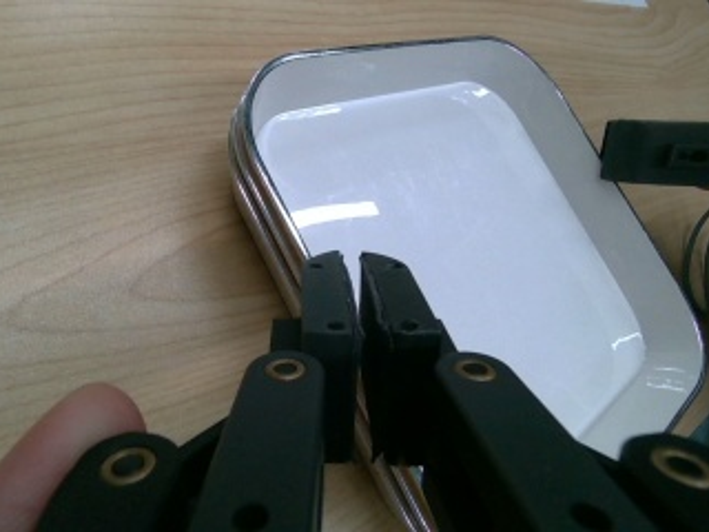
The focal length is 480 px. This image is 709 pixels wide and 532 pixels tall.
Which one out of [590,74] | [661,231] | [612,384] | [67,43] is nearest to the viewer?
[67,43]

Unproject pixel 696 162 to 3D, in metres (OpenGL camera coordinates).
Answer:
(0.130, 0.039, -0.196)

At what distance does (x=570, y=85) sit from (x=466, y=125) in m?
0.13

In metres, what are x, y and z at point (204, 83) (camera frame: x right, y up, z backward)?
(-0.050, 0.060, -0.154)

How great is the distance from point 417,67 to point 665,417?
0.15 metres

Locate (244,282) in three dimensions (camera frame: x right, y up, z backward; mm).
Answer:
(-32, -5, -138)

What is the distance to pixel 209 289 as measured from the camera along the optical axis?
0.430 feet

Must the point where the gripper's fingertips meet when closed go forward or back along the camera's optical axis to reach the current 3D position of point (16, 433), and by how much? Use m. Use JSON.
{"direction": "back", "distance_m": 0.018}

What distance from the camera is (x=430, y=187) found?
0.18 m

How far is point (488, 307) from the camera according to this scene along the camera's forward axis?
180mm

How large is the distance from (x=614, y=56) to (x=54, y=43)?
34.9 centimetres

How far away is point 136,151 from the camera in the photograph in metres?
0.13

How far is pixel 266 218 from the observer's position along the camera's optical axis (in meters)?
0.12

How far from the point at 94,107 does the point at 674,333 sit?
231 mm

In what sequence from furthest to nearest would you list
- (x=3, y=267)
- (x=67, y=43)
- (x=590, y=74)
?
1. (x=590, y=74)
2. (x=67, y=43)
3. (x=3, y=267)

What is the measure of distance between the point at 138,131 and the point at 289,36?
7.8 cm

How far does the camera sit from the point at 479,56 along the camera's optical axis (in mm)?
201

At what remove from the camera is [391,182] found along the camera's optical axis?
0.18 metres

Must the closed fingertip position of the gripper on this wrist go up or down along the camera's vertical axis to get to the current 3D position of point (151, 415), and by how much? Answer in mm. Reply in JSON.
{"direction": "down", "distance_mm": 29}

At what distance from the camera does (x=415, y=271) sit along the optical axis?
0.17 metres

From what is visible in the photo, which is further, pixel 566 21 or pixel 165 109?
pixel 566 21

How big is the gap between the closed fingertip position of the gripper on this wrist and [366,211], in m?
0.06

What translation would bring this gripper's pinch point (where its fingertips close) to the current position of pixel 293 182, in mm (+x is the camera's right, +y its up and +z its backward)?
(-18, 34, -40)

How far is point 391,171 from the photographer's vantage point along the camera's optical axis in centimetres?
17.7

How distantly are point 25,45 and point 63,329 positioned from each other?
0.08m

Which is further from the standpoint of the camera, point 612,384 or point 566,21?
point 566,21
